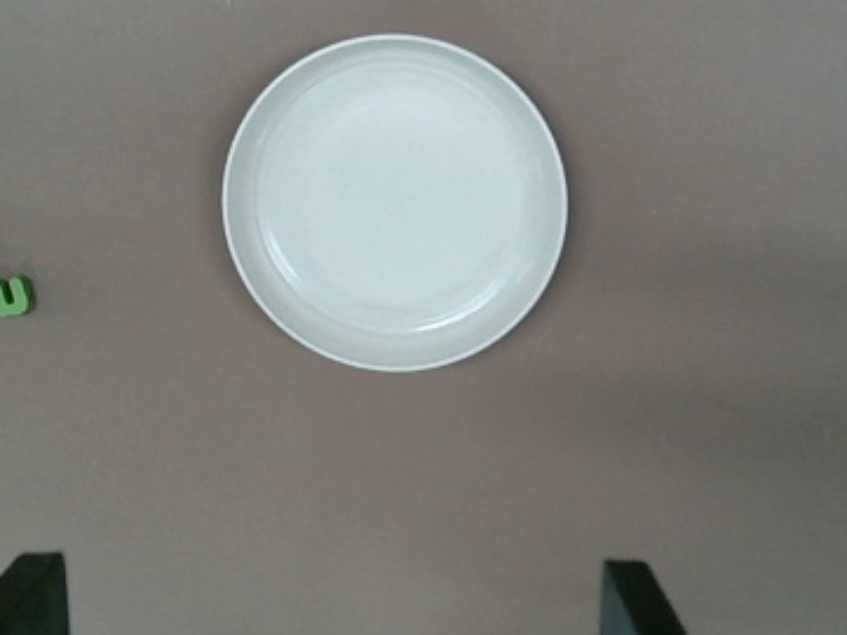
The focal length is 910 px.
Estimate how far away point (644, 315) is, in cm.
55.5
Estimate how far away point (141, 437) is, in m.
0.603
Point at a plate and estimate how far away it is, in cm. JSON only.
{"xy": [392, 174], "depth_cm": 53.8}
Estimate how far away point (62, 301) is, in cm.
58.1
